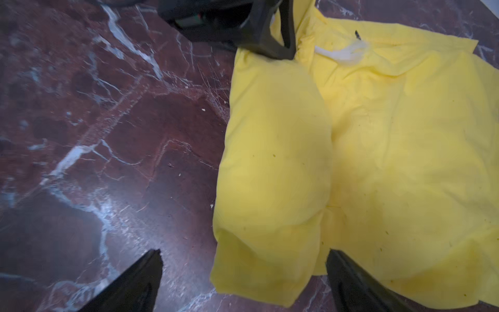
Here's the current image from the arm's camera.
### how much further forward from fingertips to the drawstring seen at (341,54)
Estimated 16.9 cm.

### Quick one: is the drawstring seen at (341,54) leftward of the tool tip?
no

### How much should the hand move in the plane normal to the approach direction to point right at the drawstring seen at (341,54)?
It's 11.0 cm right and 9.7 cm up.

